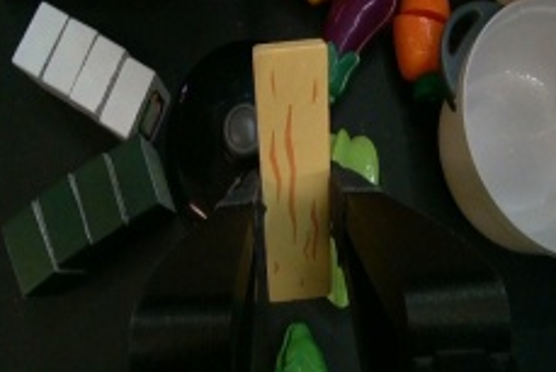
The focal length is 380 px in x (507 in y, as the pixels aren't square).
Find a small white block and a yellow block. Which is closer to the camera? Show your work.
Small white block: at (32, 54), depth ~ 24.3 cm
Yellow block: at (290, 76), depth ~ 11.8 cm
Compare the depths: 11.8 < 24.3
Answer: yellow block
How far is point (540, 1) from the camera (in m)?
0.221
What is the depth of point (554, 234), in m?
0.237
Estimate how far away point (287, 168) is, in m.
0.125
